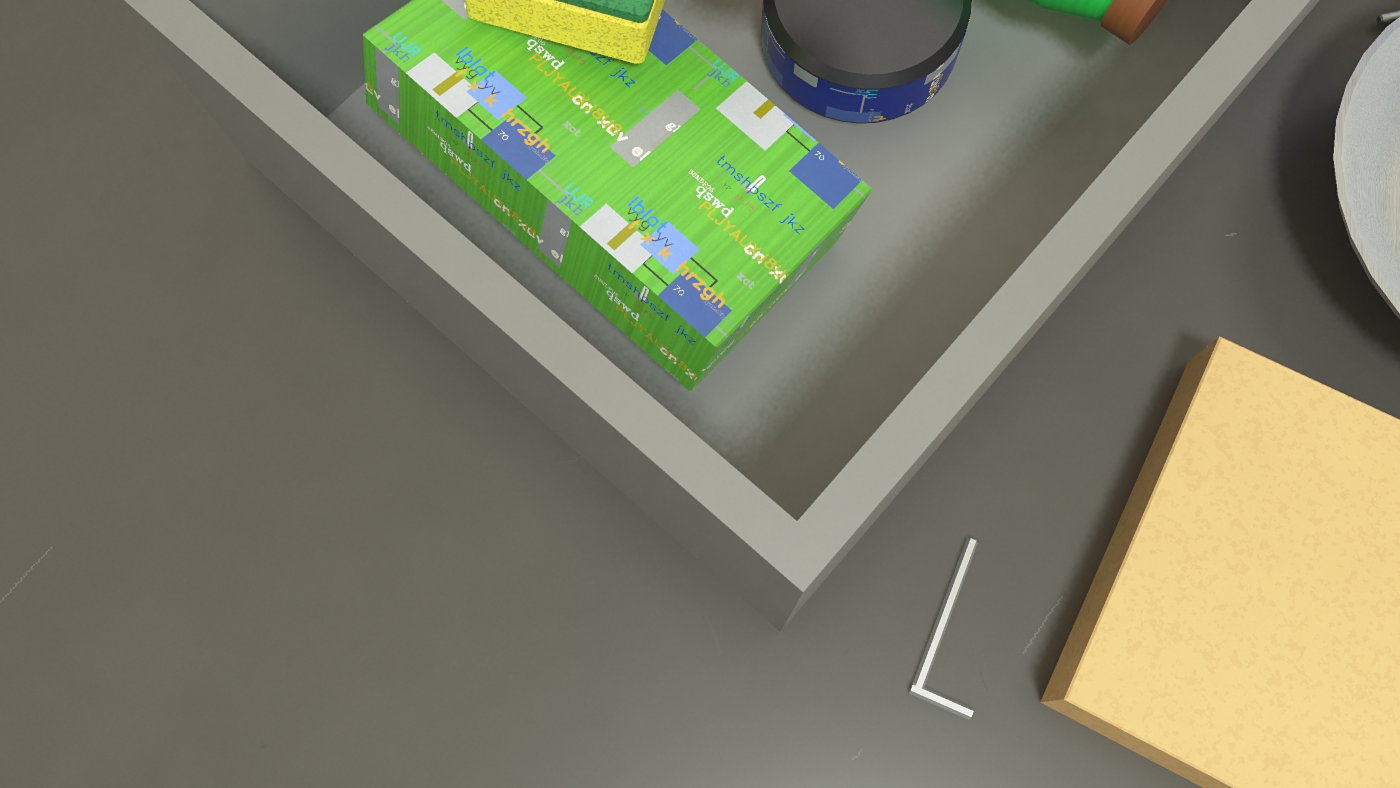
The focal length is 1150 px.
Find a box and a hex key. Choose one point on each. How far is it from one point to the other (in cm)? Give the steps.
Box: at (621, 170), depth: about 41.4 cm
Hex key: at (938, 637), depth: about 42.7 cm
Gap in the image plane: about 20.6 cm
Depth gap = 42.7 - 41.4 = 1.3 cm
Straight-line distance = sqrt(gap in the image plane^2 + depth gap^2) = sqrt(20.6^2 + 1.3^2) = 20.6 cm
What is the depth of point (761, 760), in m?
0.42
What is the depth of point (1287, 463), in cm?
41.6
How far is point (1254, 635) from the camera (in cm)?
39.9
